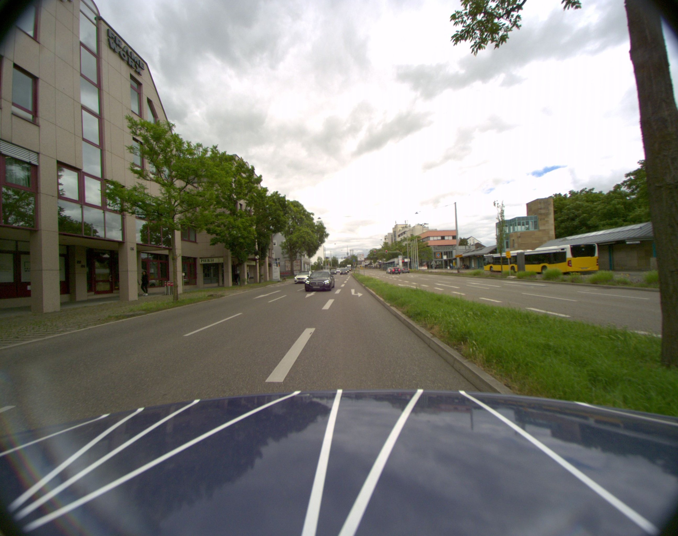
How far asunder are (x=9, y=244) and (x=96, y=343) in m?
11.8

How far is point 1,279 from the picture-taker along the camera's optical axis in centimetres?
1127

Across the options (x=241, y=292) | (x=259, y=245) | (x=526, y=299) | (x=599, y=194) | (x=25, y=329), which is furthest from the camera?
(x=599, y=194)

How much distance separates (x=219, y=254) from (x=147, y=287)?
8821 millimetres

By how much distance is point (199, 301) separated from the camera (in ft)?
42.2

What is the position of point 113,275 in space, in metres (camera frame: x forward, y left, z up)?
(16.79, 15.99, -0.35)

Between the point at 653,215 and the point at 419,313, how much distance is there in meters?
4.56

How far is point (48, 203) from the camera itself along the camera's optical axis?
10.3m

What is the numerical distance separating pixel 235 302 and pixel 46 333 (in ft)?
22.4

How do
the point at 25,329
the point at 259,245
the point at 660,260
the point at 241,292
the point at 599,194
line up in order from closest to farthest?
the point at 660,260 → the point at 25,329 → the point at 241,292 → the point at 259,245 → the point at 599,194

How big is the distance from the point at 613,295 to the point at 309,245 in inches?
1499

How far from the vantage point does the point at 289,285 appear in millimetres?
25145

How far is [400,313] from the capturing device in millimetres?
7851

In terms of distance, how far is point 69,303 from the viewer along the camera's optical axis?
13.6 metres

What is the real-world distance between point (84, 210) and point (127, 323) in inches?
322

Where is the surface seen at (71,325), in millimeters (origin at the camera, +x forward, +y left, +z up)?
(8057, 9100, -1864)

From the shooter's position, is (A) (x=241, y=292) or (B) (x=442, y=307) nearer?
(B) (x=442, y=307)

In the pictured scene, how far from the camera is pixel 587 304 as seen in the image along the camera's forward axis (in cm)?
948

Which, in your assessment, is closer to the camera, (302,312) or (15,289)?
(302,312)

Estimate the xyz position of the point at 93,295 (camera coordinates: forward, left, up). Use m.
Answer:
(15.33, 15.91, -1.58)

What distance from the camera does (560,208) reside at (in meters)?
54.7

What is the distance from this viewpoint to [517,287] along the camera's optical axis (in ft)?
54.2

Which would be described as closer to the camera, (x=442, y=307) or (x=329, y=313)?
(x=442, y=307)
